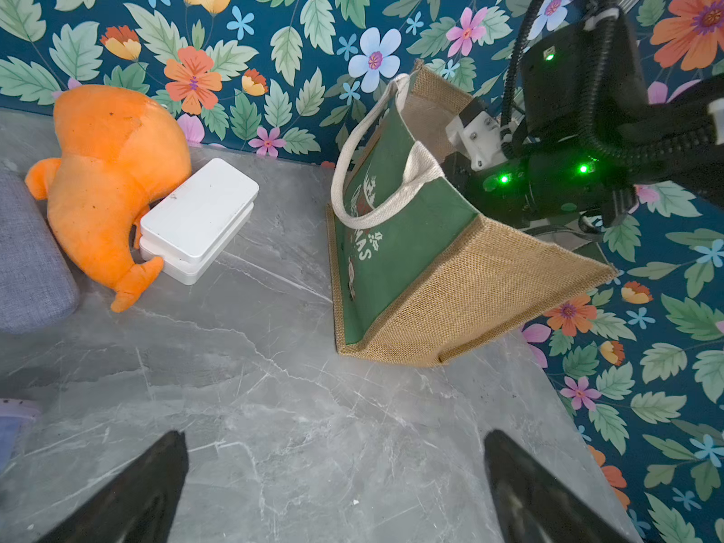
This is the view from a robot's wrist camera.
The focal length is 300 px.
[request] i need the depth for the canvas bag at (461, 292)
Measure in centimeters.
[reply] 30.2 centimeters
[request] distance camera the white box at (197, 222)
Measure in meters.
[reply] 0.311 meters
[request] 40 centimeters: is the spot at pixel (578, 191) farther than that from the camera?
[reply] no
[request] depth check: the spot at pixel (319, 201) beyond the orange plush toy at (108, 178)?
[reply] yes
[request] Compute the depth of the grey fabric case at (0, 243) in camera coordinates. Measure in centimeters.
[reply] 22.5 centimeters
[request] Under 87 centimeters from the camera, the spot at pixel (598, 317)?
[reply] yes
